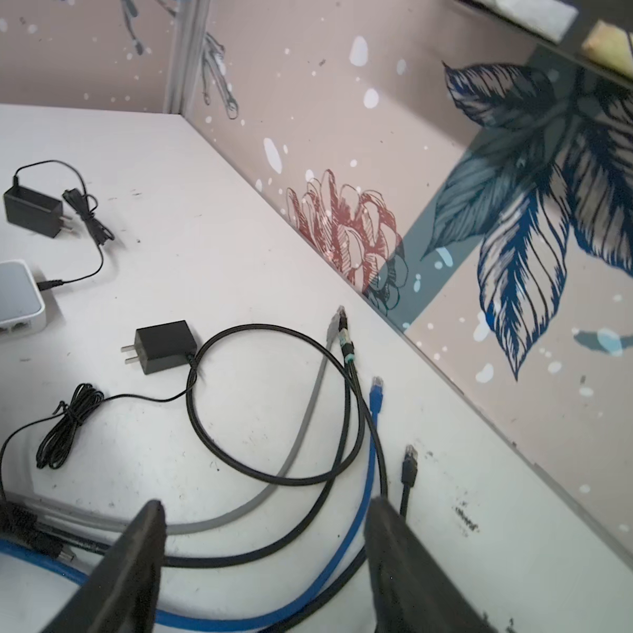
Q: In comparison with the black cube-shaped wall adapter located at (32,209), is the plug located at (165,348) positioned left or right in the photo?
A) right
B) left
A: A)
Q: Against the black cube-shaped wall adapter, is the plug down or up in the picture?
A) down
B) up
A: A)
